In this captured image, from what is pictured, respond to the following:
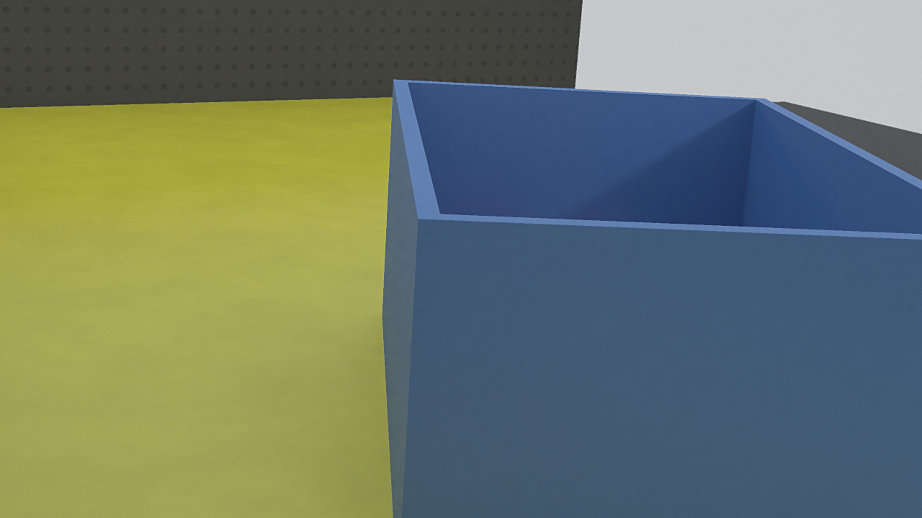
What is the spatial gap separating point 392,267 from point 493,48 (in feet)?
4.059

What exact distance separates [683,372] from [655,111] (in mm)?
380

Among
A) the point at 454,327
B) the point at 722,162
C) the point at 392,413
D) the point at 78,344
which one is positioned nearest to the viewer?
the point at 454,327

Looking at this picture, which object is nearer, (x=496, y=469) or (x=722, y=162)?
(x=496, y=469)

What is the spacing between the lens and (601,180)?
2.928ft

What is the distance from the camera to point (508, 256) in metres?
0.515

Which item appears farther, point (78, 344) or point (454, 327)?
point (78, 344)

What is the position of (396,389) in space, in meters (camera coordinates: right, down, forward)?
(-0.032, 0.065, 0.641)

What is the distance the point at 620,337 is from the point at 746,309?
5.3 cm

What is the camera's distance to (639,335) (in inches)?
20.81

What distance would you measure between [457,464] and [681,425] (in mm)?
96

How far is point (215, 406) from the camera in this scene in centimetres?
74.2

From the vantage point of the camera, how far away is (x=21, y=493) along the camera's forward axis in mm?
625

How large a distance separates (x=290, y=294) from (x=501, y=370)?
0.448 m

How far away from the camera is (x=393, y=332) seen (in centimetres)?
70.3

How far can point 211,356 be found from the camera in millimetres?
819

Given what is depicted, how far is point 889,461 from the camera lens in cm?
55.4

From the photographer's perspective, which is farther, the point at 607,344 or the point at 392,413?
the point at 392,413

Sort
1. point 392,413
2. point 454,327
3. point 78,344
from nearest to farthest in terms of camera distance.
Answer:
point 454,327, point 392,413, point 78,344

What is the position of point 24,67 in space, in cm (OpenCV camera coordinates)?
(-54.6, -23.9, 160.3)

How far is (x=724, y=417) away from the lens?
0.542 meters

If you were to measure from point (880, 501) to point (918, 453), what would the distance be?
0.087ft

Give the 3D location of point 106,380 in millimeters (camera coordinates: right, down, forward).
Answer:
(-213, 73, 769)
